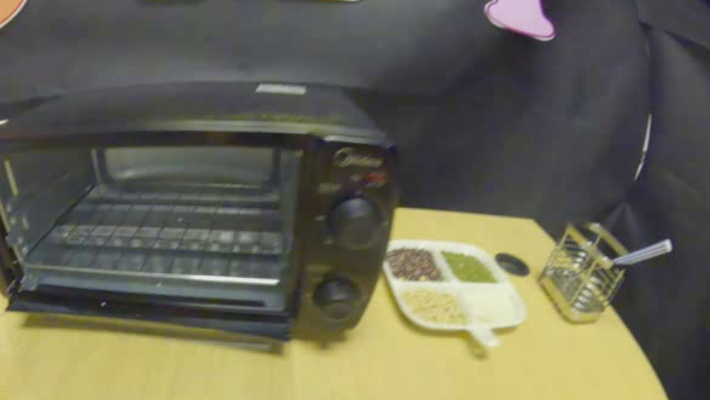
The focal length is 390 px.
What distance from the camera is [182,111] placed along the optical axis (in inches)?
11.02

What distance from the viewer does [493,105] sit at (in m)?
0.678

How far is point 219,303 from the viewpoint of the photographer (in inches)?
11.92

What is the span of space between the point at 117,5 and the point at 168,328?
56.4 cm

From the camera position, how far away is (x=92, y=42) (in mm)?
471

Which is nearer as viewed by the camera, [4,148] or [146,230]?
[4,148]

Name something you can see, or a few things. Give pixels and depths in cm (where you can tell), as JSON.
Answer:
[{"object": "wire basket", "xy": [581, 278]}, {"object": "toaster oven", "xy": [187, 212], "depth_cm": 43.0}]

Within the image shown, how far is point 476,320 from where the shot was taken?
14.72 inches

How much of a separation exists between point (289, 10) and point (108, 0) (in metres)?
0.289

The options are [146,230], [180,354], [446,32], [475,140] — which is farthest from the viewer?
[475,140]

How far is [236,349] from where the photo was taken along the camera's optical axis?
0.301 m

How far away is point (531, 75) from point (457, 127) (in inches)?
8.70

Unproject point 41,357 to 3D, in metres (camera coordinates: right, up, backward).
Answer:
(-0.266, -0.152, -0.229)

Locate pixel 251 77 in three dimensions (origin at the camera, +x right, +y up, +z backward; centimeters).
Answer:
(-14.6, 22.5, -57.3)

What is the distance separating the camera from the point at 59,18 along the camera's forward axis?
431 mm

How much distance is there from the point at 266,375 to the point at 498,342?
238 millimetres

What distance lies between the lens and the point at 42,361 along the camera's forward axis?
0.224 metres

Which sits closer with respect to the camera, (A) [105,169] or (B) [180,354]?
(B) [180,354]
